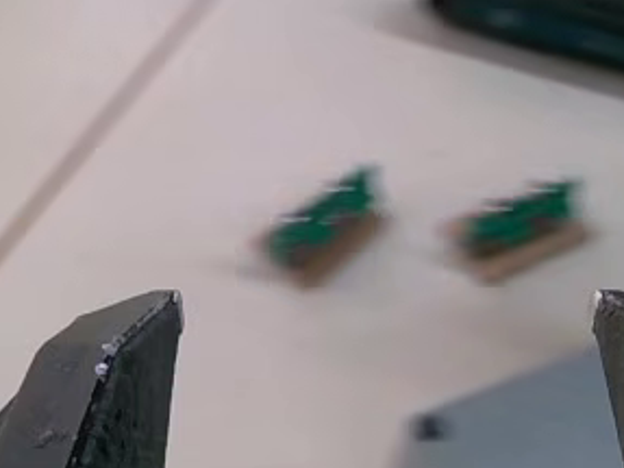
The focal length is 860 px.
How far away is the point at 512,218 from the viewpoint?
11.76 inches

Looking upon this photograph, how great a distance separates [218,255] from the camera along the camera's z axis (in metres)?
0.30

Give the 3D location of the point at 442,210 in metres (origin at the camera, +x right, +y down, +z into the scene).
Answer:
(0.049, -0.009, 0.324)

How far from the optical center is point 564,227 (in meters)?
0.31

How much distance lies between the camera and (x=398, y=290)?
11.73 inches

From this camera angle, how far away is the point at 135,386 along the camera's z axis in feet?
0.25

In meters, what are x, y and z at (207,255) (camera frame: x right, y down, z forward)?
(-0.037, 0.008, 0.303)

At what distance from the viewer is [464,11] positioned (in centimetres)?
37.3

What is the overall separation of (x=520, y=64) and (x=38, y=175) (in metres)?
0.21

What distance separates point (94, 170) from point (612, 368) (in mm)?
261

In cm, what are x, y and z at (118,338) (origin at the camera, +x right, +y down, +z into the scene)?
(-1.7, 0.9, 7.7)

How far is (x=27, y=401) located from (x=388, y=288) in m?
0.23

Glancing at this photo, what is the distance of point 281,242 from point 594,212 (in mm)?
125

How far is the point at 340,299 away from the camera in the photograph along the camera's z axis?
0.29 m

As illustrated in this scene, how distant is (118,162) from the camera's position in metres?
0.33

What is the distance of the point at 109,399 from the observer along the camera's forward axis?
7.0 centimetres
